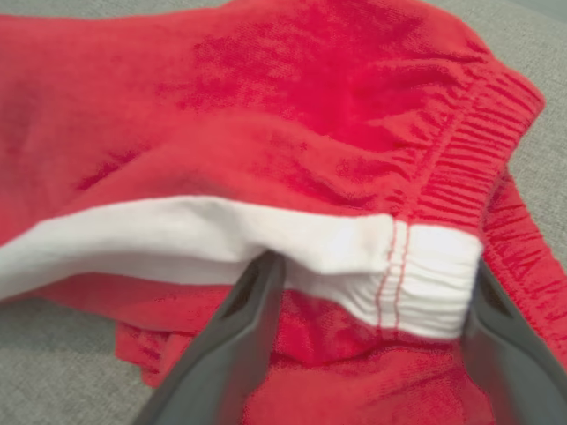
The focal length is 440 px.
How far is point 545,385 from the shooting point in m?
0.06

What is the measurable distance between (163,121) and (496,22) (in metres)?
0.21

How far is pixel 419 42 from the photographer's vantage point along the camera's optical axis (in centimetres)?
10.8

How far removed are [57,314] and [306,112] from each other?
0.348 feet

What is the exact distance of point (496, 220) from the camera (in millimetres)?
117

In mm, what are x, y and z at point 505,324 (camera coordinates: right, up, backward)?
(42, -21, -76)

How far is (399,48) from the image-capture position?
0.11 m

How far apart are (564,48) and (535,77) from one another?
1.53 inches

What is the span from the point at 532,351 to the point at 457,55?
0.07m

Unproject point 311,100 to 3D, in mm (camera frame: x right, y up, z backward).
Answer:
(8, 30, -117)

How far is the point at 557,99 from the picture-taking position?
0.653ft

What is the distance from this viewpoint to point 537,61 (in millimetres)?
216

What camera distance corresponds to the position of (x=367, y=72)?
0.372 ft

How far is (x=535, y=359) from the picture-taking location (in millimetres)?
68

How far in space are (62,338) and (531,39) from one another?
0.859ft

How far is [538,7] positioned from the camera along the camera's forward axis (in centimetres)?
45.4

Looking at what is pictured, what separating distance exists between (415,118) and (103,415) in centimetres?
12.2

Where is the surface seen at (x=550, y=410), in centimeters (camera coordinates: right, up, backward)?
(4.1, -3.0, -6.0)
